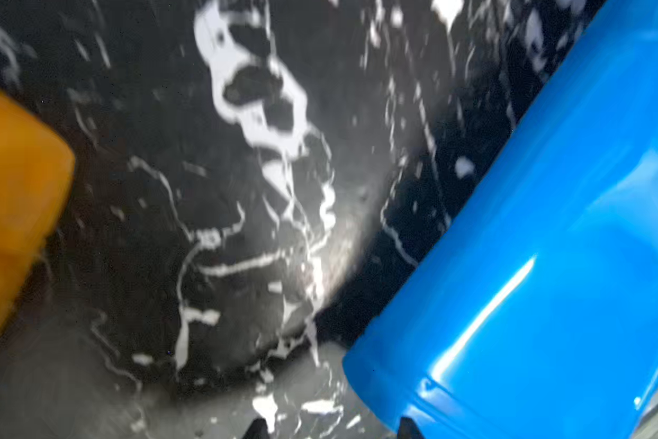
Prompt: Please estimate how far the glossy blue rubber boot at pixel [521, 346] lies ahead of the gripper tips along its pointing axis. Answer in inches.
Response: 0.8 inches ahead.

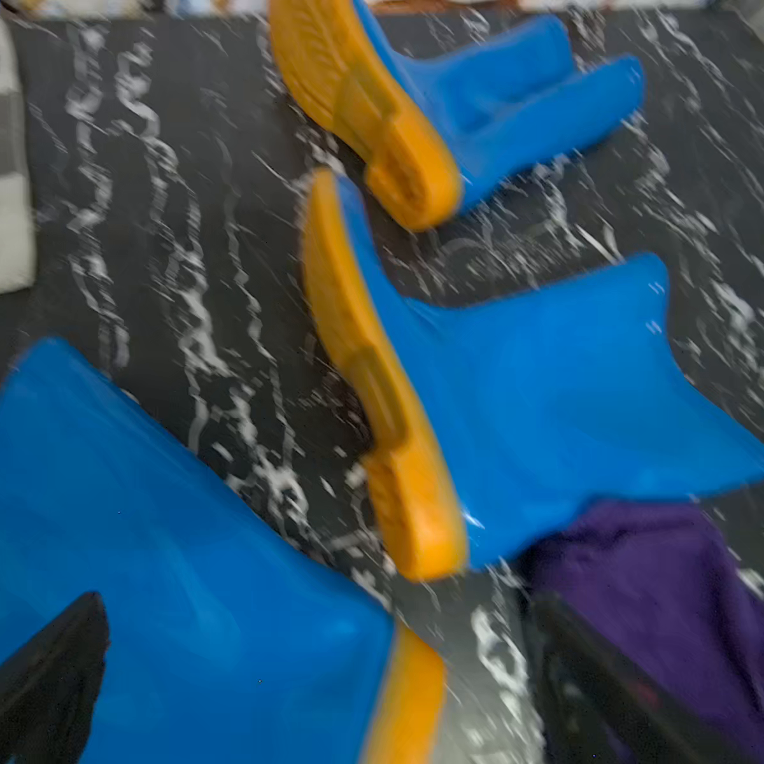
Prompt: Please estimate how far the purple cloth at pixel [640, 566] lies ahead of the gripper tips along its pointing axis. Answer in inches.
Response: 5.1 inches ahead.

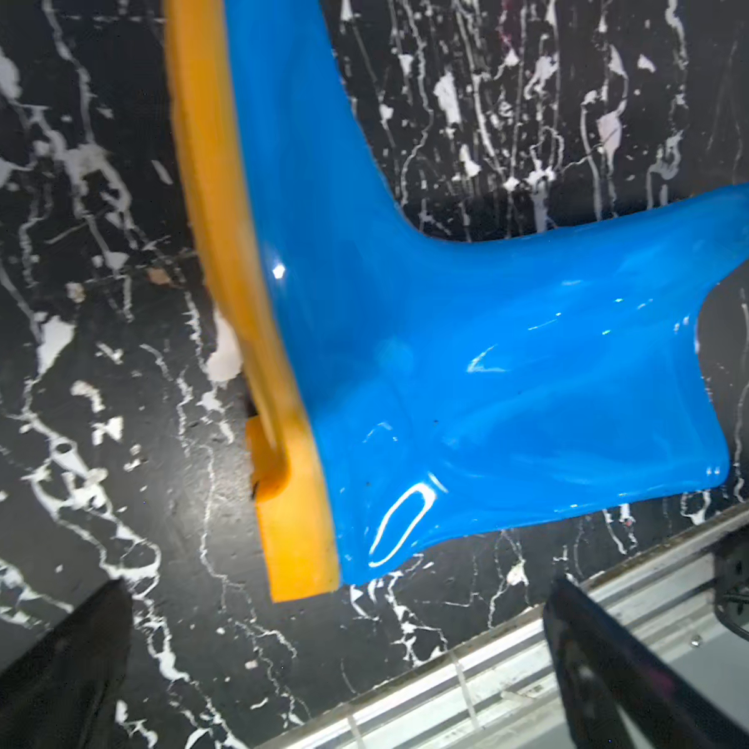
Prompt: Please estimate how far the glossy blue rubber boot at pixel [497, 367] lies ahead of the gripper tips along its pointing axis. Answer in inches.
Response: 5.0 inches ahead.

